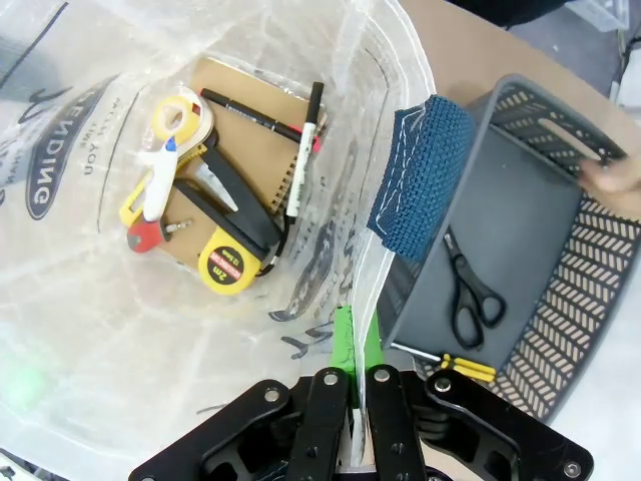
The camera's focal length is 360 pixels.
Prompt: How far into the scene is point x=474, y=196, counting from the camera in cm?
Response: 31.3cm.

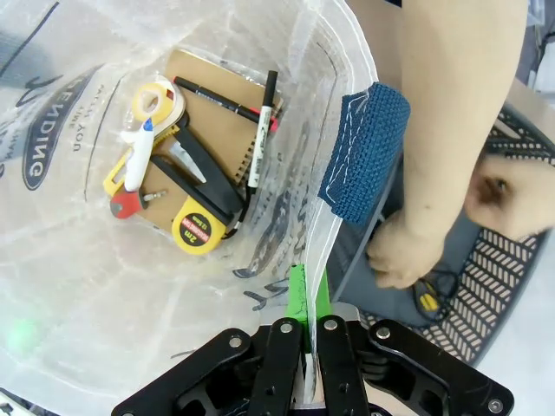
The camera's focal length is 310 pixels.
Prompt: How far into the scene is point x=189, y=366, counting from the camera in cm?
Response: 8.7cm.

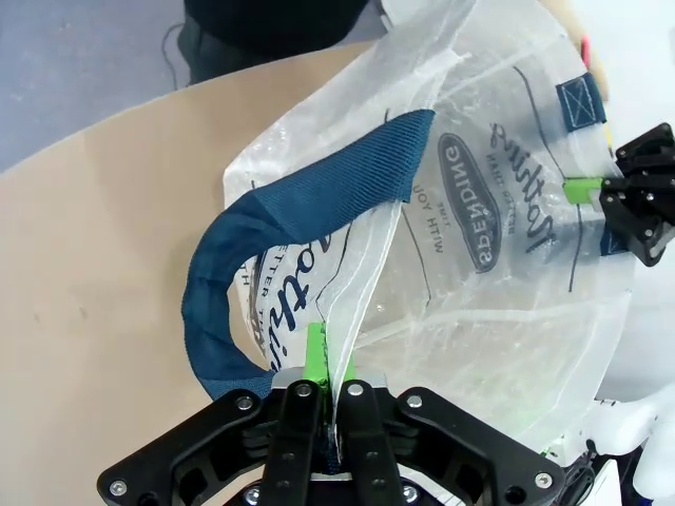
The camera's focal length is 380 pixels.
Prompt: How far into the scene is point x=32, y=277, counting from the camera in cm?
Response: 32.2cm.

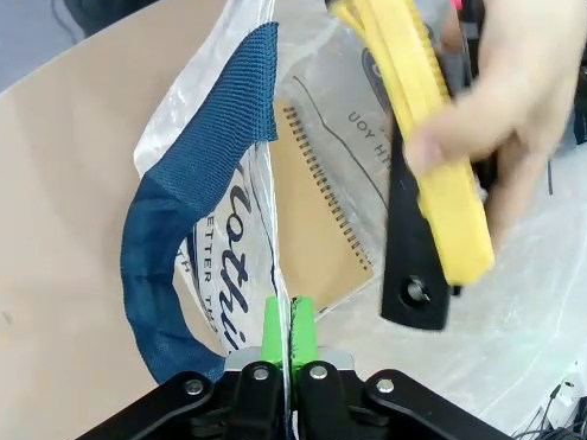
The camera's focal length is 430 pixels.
Prompt: How far into the scene is the spiral notebook at pixel x=329, y=212, counting from the camera in cm?
Response: 39.7cm.

